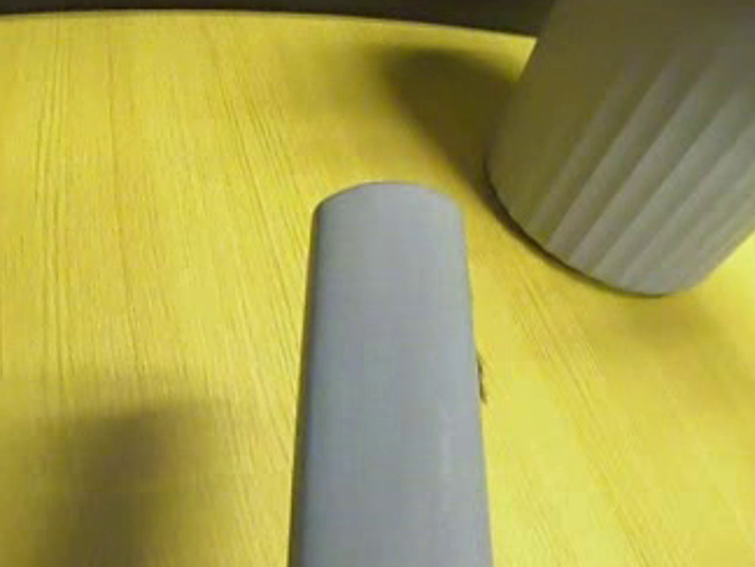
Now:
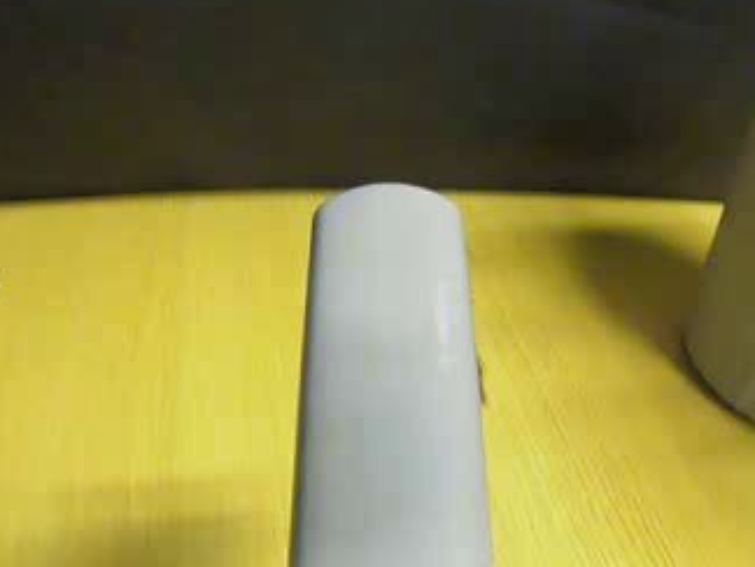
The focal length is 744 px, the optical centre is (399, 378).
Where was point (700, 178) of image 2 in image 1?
[511, 5]
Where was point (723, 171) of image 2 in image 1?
[540, 0]
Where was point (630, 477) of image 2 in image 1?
hidden
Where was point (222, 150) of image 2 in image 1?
out of view
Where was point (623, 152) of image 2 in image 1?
out of view
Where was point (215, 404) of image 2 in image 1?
out of view
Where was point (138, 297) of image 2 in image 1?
out of view
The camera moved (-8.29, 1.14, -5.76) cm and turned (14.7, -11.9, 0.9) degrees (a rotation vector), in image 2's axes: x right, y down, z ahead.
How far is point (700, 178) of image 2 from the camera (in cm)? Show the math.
Match in image 1: (511, 5)
Lens distortion: too large to triangulate
Estimated depth ≈ 68.5 cm
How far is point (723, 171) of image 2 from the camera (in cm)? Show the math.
Match in image 1: (540, 0)
Lens distortion: too large to triangulate
Estimated depth ≈ 68.3 cm
